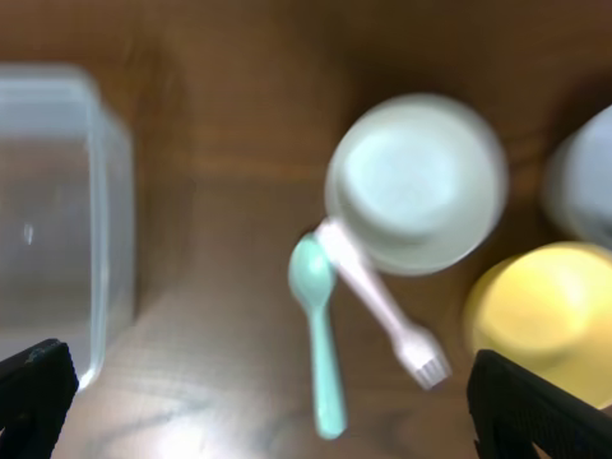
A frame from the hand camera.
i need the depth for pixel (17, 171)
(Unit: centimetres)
31.4 cm.
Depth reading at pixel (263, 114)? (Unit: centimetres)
33.2 cm.
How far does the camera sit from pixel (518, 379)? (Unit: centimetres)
8.2 cm.
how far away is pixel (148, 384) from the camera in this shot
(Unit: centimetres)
32.5 cm.
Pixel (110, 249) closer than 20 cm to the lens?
No.
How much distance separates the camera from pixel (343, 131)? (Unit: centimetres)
33.8 cm.
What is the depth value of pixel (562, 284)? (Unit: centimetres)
34.9 cm.
